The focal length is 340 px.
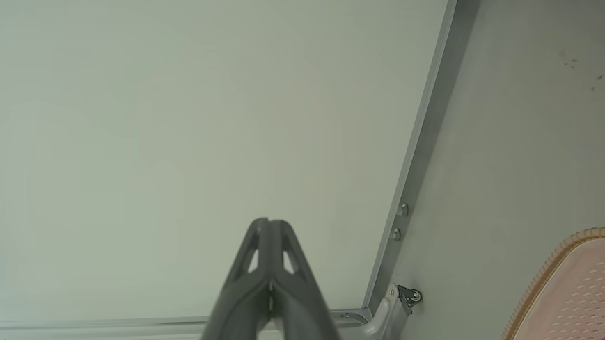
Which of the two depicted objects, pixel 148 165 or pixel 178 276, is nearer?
pixel 148 165

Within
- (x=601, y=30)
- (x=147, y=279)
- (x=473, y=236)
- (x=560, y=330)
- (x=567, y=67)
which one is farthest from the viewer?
(x=147, y=279)

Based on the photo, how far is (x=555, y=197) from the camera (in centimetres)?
56.3

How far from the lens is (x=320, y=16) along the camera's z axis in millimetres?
682

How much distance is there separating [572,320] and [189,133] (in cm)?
70.4

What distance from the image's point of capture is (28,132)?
2.180 ft

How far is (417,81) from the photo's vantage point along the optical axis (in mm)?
778

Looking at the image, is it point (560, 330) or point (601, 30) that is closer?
point (560, 330)

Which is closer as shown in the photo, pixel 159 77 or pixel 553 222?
pixel 553 222

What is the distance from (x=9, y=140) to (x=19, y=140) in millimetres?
21

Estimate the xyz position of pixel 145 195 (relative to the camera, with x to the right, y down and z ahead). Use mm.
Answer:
(-379, 60, 782)

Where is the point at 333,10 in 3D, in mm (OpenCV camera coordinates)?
(55, -299, 682)

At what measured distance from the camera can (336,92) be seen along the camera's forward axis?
0.76m

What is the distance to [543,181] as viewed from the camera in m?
0.58

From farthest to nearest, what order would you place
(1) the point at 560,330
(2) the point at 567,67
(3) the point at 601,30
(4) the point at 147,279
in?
1. (4) the point at 147,279
2. (2) the point at 567,67
3. (3) the point at 601,30
4. (1) the point at 560,330

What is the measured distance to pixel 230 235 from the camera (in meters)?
0.88

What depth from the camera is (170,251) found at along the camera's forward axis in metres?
0.87

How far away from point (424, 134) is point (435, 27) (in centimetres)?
27.2

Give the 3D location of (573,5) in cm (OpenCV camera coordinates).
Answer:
(38.5, -23.5, 54.4)

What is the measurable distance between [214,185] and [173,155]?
0.12 meters

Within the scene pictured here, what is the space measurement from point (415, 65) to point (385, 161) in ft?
0.73

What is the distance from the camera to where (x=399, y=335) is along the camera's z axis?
101.8 cm

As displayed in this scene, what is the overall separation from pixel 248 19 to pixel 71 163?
0.50 m
